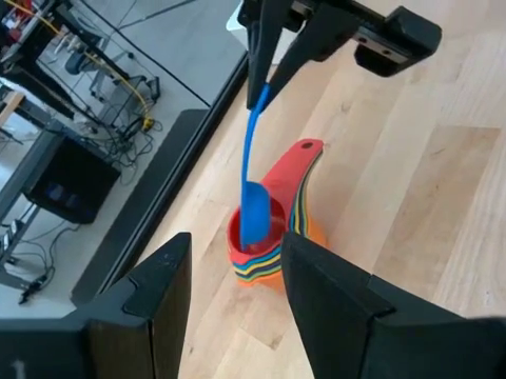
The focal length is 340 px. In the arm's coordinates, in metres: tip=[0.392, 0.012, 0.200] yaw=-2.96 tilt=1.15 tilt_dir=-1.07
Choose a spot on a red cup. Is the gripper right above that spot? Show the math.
Red cup: at (280, 174)
Where the gripper would land: (393, 374)
Error right in the image ≈ -0.029 m
Error up in the image ≈ 0.156 m
Image right, in the arm's axes = (cos(yaw), sin(yaw)) = (cos(-2.96), sin(-2.96)) = (-0.984, -0.181)
Image up, in the arm's axes = (-sin(yaw), cos(yaw)) = (0.181, -0.984)
Move = error right × image right + error up × image up = -0.029 × (-0.984, -0.181) + 0.156 × (0.181, -0.984) = (0.057, -0.148) m
Goal = tip + move = (0.392, 0.012) + (0.057, -0.148) = (0.449, -0.136) m
Length of the move = √(0.057² + (-0.148)²) = 0.159 m
Lined up (within 0.02 m)? 0.159 ≥ 0.02, so no
